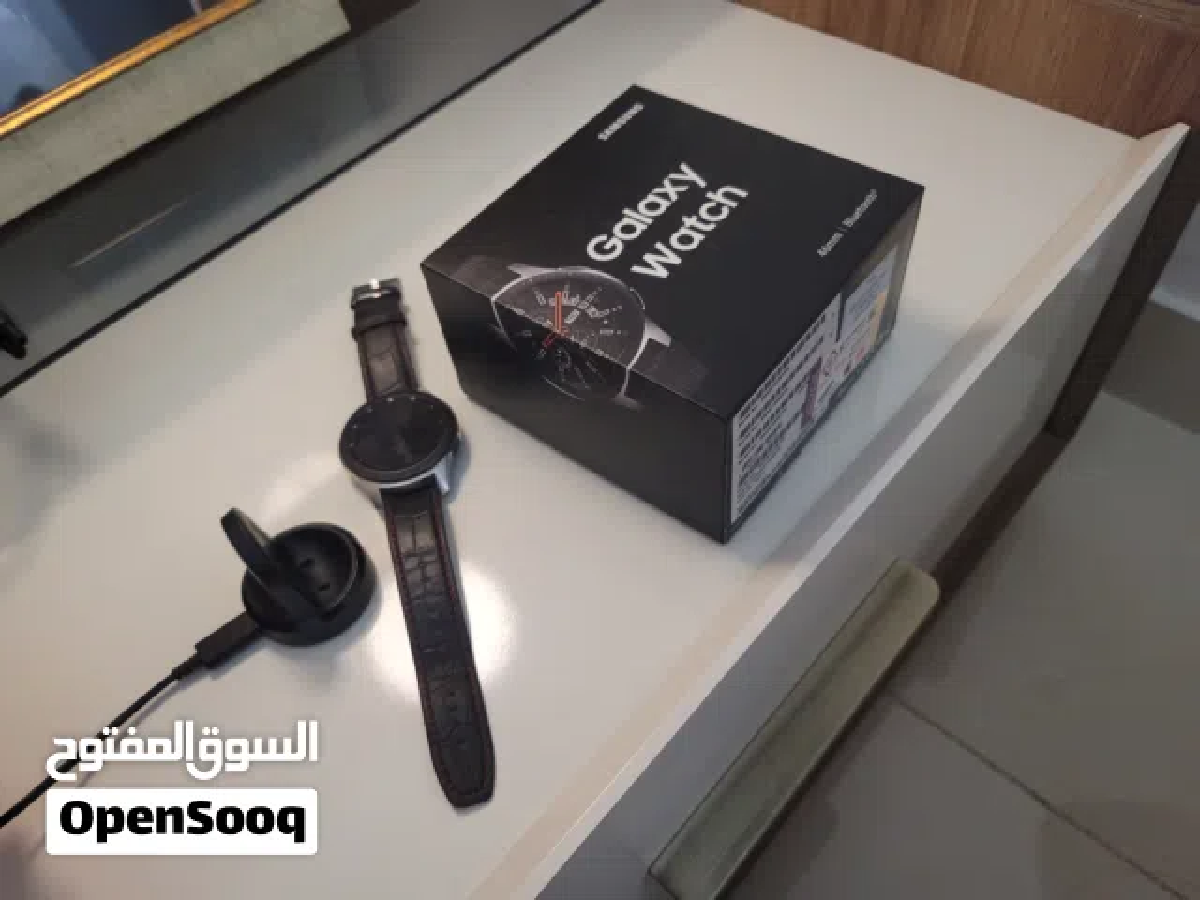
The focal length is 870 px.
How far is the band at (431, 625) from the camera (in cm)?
28.8
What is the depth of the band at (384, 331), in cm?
37.2
